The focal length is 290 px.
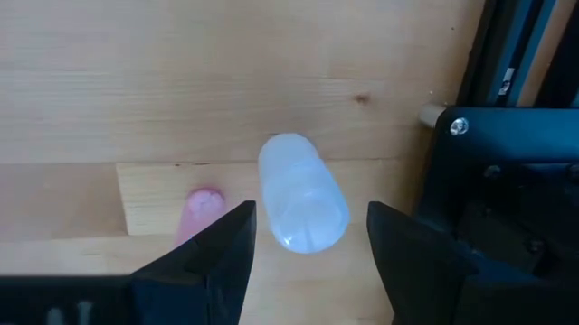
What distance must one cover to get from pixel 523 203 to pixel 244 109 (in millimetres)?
146

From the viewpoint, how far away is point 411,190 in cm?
19.3

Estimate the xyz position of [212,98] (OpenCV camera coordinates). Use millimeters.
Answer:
(-39, -31, 148)

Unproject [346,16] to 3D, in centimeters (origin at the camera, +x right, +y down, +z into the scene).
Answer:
(2.9, -7.0, 14.1)

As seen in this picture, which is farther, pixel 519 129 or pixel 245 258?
pixel 519 129

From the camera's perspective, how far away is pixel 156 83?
14.1cm

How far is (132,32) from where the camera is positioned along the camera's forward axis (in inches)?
5.14

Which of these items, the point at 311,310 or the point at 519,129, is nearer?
the point at 519,129

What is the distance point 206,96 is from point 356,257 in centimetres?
15.3

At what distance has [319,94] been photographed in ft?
0.511

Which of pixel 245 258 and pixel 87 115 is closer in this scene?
pixel 245 258

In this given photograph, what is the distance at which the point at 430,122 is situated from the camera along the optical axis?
0.160 metres

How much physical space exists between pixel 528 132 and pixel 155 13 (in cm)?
19.5

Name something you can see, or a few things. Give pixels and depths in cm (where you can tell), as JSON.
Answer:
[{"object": "pink bottle", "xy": [201, 212], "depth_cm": 17.3}, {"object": "clear bottle", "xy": [303, 195]}]

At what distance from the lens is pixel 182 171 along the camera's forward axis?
163 millimetres

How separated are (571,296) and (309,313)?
0.219 m

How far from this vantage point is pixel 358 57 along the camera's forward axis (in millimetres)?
151

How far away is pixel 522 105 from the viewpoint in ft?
0.588
